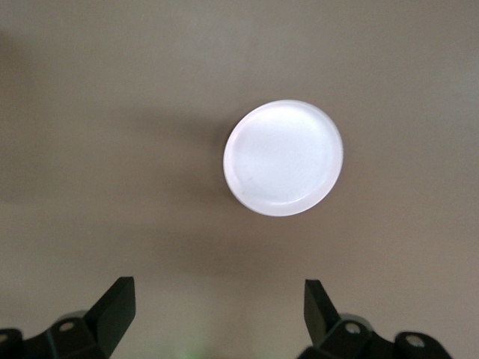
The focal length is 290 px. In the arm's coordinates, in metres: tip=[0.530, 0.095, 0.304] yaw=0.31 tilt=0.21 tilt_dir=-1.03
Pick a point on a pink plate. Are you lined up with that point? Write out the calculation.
Pink plate: at (282, 158)
Going straight down, the gripper lands at: (222, 159)
Offset right in the image ~ 0.096 m
Offset up in the image ~ -0.005 m
Image right, in the arm's axes = (cos(yaw), sin(yaw)) = (cos(0.31), sin(0.31)) = (0.952, 0.305)
Image up, in the arm's axes = (-sin(yaw), cos(yaw)) = (-0.305, 0.952)
Move = offset right * image right + offset up * image up = 0.096 * (0.952, 0.305) + (-0.005) * (-0.305, 0.952) = (0.093, 0.025) m
New position = tip + move = (0.530, 0.095) + (0.093, 0.025) = (0.623, 0.120) m
Distance to move = sqrt(0.093**2 + 0.025**2) = 0.096 m
Lined up (within 0.02 m)? 0.096 >= 0.02, so no
